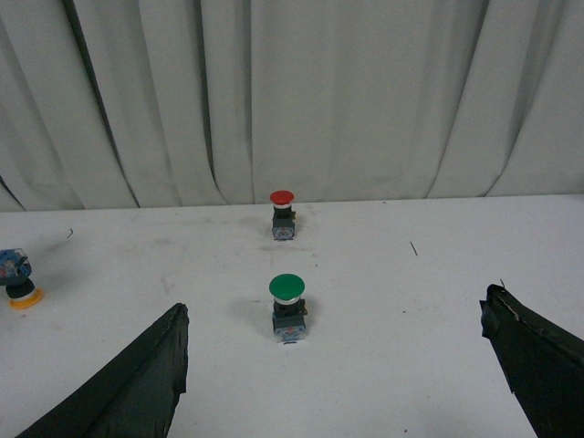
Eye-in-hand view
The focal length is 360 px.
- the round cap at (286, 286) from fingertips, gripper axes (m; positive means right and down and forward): (-0.015, 0.184, 0.226)
